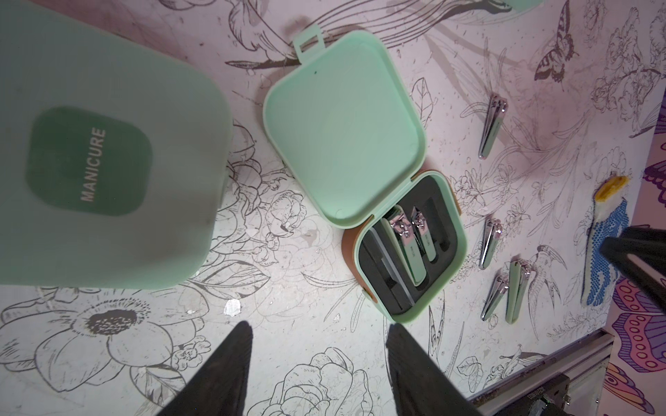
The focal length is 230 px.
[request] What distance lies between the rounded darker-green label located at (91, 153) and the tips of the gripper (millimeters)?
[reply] around 122 millimeters
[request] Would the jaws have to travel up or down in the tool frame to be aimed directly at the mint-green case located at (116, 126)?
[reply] up
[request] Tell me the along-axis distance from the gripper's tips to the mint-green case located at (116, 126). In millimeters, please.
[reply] around 44 millimeters
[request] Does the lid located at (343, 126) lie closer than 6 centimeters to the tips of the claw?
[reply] no
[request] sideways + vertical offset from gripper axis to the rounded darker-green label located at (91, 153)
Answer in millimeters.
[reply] left 99 millimeters, up 61 millimeters
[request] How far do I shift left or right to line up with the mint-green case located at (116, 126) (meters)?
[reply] left 0.090 meters
